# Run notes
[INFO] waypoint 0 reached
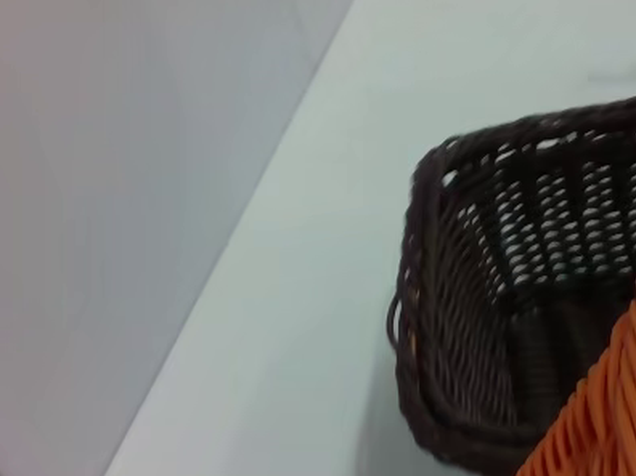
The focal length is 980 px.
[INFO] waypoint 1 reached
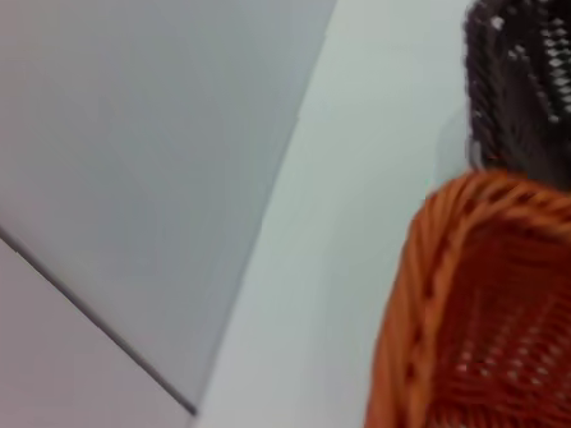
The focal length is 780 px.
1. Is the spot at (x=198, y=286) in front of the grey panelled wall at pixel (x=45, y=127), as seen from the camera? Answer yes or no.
no
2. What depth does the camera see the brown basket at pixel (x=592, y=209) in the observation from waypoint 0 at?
518 millimeters
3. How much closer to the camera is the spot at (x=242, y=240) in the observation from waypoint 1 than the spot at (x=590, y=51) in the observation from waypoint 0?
208 millimeters
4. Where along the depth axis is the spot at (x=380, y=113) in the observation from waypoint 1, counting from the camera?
572 millimeters
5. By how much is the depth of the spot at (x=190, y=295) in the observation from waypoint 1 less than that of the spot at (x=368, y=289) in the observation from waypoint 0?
129 millimeters
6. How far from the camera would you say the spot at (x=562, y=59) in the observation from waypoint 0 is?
737 millimeters
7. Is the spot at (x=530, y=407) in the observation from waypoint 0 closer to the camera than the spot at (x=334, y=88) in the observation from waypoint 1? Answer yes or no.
yes
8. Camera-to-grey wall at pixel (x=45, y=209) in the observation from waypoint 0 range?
475 millimeters
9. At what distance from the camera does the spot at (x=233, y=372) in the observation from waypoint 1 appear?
483 millimeters
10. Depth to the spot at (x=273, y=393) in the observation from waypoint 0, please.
552 millimeters
